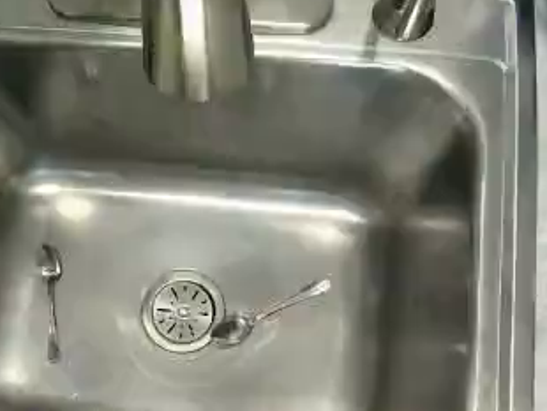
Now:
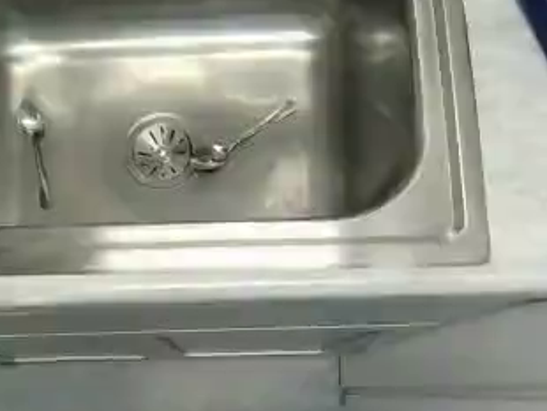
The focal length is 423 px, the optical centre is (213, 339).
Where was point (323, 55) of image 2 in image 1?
[368, 237]
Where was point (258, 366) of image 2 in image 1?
out of view
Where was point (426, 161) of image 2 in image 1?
out of view
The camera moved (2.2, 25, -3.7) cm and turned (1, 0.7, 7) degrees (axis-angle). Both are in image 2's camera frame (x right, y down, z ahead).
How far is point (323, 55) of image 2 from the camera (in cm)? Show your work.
In image 1: (368, 237)
Lens distortion: small
Without the rotation = (368, 237) rotated by (-1, -0.7, -7) degrees = (349, 228)
Shift in y = 228 − 55 = 173 px
Pixels from centre = 228 − 339 = -111 px
Depth = (focal length × move down − pixels from centre × move ahead) / shift = (423 × 25 − (-111) × (-3.7)) / 173 = (10575 − 410.7) / 173 = 10164.3 / 173 = 58.8 cm
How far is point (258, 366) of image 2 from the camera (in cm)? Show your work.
In image 1: out of view, so can't triangulate
Depth ≈ 120.8 cm
